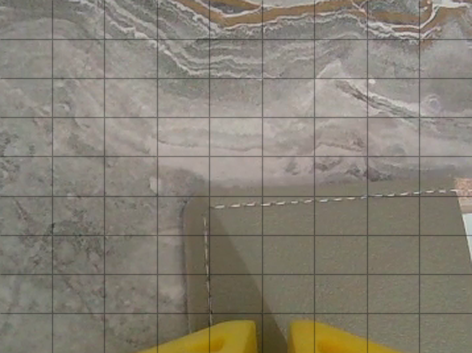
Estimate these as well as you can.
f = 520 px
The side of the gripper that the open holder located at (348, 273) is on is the right.
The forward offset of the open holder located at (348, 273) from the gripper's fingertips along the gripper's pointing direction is 1.6 cm.
